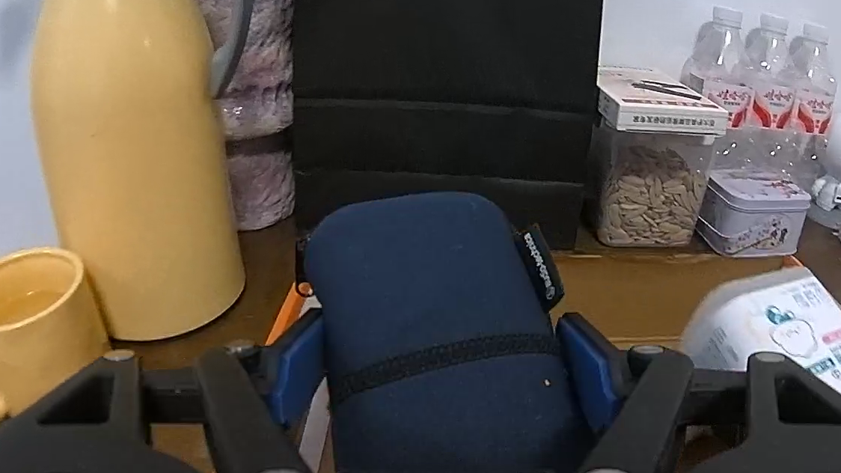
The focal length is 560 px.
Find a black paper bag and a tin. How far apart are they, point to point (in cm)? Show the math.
Black paper bag: at (445, 47), depth: about 44.3 cm
Tin: at (752, 212), depth: about 47.0 cm
Difference in the image plane: about 32.1 cm
Depth difference = 47.0 - 44.3 = 2.7 cm
Distance = sqrt(difference in the image plane^2 + depth difference^2) = sqrt(32.1^2 + 2.7^2) = 32.2 cm
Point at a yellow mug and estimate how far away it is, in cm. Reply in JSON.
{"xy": [19, 324], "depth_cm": 23.2}
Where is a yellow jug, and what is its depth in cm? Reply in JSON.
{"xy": [138, 129], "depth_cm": 30.1}
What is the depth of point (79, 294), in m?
0.273
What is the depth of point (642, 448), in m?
0.067
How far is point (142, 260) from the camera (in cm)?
32.3
